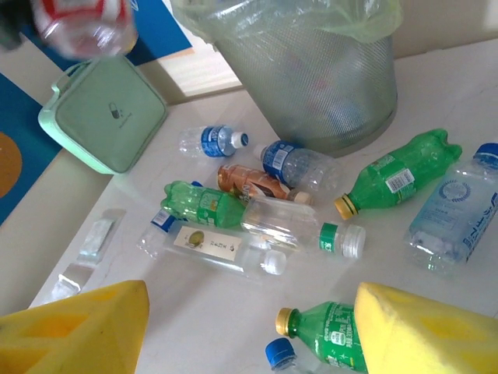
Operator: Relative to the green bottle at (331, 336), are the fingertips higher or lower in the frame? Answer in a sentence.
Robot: The fingertips are higher in the frame.
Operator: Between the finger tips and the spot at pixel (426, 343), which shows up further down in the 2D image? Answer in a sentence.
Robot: The spot at pixel (426, 343) is further down in the 2D image.
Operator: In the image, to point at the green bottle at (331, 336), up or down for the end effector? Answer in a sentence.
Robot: In the camera picture, the jaws need to travel toward the green bottle at (331, 336) by going down.
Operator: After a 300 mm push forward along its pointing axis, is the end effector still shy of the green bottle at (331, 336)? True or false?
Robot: False.
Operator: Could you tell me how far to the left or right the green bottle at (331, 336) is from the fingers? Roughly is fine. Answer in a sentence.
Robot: The left-right offset of the green bottle at (331, 336) with respect to the end effector is 79 mm right.
